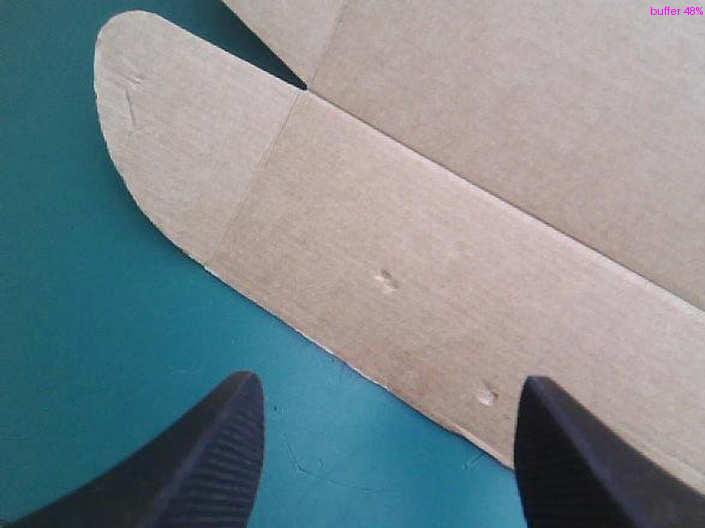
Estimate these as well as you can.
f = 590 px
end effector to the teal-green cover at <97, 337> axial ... 15.5 cm.
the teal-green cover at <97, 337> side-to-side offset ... Left by 14.1 cm.
